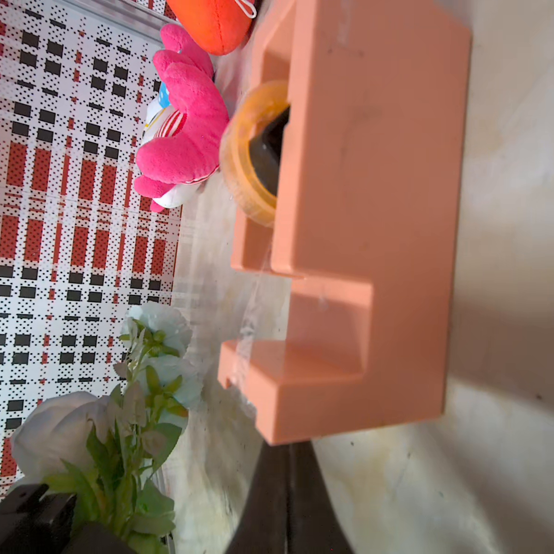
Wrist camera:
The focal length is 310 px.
What's the depth of the orange-tan dispenser near 365,192 in this frame? The orange-tan dispenser near 365,192 sits about 78 mm away.
quick check: the orange-tan dispenser near 365,192 left or right of the tool tip Should be right.
Vertical offset of the orange-tan dispenser near 365,192 w.r.t. gripper axis, end-effector frame. Target offset 70 mm up.
